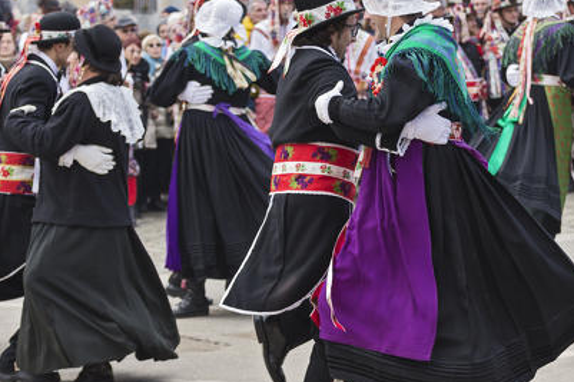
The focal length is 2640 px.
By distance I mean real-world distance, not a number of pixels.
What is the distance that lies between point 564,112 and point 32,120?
6601mm

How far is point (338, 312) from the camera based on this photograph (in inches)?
392

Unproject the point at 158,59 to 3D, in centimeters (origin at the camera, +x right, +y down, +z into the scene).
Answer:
(-135, -138, 2760)

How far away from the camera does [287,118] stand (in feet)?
36.4

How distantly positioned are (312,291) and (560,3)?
892 centimetres

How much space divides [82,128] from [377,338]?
3.36 m

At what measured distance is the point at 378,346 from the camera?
980 centimetres

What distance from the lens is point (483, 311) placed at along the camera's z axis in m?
9.89

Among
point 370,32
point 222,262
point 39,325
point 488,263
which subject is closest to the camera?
point 488,263

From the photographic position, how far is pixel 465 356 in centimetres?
967

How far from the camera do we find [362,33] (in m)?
24.8

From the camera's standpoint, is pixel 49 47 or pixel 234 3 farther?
pixel 234 3

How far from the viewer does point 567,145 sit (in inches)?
744

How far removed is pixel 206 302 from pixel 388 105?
7.57 meters

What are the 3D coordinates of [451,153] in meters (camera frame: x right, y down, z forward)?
(0.63, -0.14, 10.08)

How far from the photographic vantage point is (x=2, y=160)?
46.1ft

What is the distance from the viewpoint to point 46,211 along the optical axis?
13092 mm

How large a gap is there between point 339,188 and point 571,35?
25.9 ft

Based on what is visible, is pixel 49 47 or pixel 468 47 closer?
pixel 49 47

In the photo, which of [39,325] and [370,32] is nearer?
[39,325]

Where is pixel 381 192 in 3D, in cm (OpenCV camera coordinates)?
(36, 1, 1009)

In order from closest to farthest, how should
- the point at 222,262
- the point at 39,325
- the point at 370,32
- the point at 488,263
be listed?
the point at 488,263
the point at 39,325
the point at 222,262
the point at 370,32

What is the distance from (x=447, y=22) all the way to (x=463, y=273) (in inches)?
46.2
